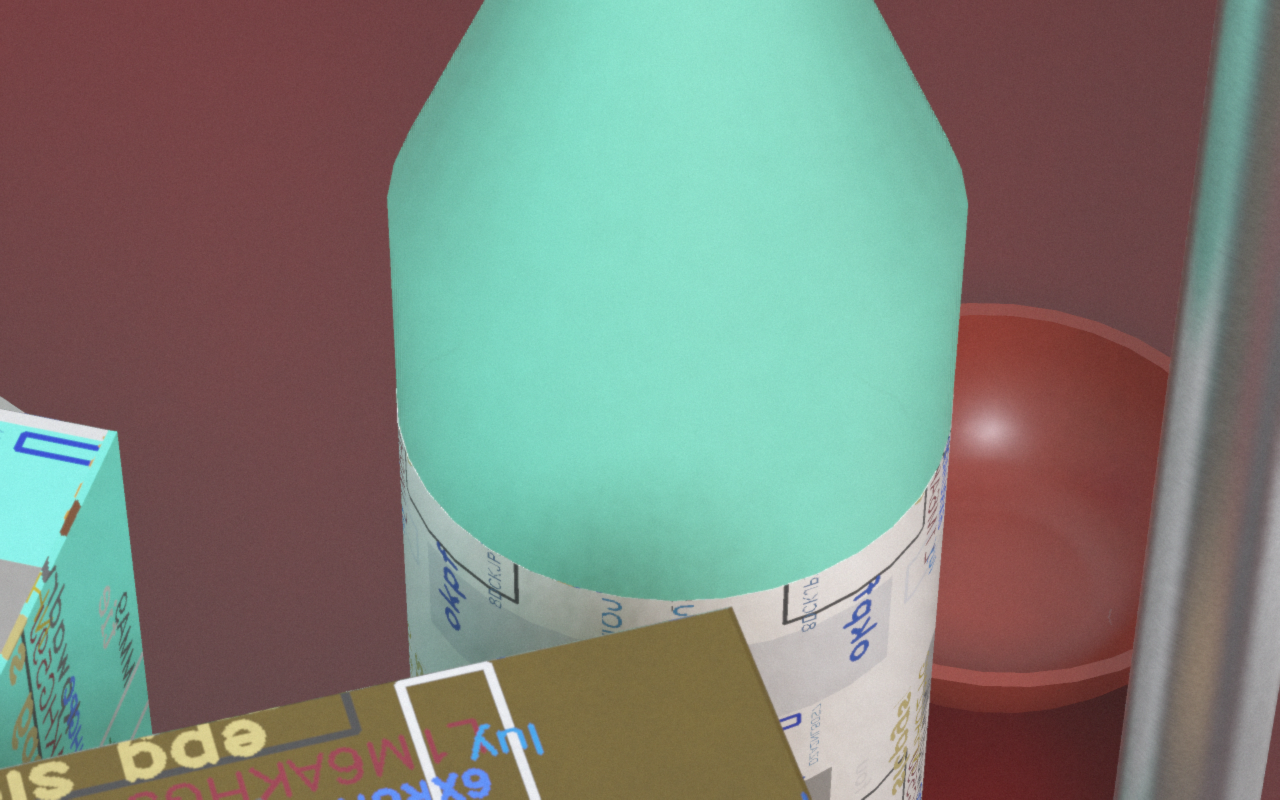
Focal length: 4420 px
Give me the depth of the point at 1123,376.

around 78.4 centimetres

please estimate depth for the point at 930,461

around 59.0 centimetres

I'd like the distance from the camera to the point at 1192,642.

around 60.9 centimetres

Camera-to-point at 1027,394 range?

around 79.1 centimetres

